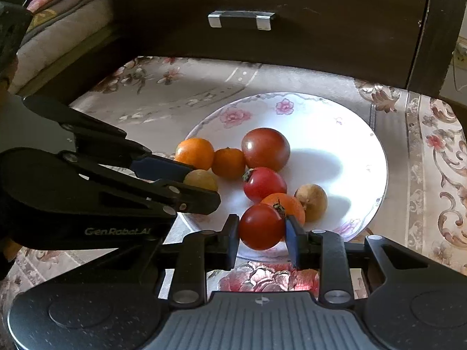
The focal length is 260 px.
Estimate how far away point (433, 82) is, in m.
0.27
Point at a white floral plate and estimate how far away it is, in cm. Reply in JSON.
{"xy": [336, 152], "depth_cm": 24.1}
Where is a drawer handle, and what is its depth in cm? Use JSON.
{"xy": [236, 20], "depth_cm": 30.5}
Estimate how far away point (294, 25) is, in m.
0.30
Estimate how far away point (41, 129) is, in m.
0.11
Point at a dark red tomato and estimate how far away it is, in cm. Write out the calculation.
Location: (262, 182)
Edges: (243, 189), (281, 176)
Span in pixels = √((281 - 243)² + (189 - 176)²) = 40 px
Real span ≈ 3.1 cm
Depth = focal length × real span / span in pixels = 260 × 3.1 / 40 = 20.1 cm
